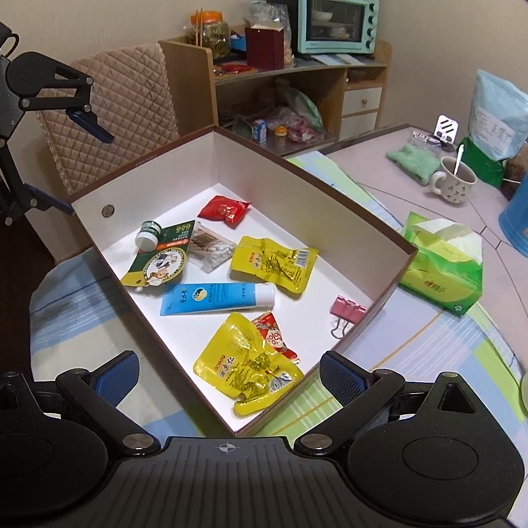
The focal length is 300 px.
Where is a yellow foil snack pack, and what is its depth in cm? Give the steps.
Location: (274, 262)
Endpoints: (236, 246), (310, 273)
Size in the image = sqrt((310 - 236)**2 + (273 - 246)**2) = 79 px
Physical size ~ 10.2 cm
Distance = focal length * physical size / size in the image = 300 * 10.2 / 79 = 38.7 cm
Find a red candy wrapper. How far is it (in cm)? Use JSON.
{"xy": [225, 209], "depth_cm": 44.3}
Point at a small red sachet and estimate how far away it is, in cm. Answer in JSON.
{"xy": [274, 337], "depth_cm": 32.8}
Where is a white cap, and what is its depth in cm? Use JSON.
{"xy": [265, 295], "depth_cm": 35.1}
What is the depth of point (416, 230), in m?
0.34
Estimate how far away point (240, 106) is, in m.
1.19
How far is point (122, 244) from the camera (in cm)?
44.4
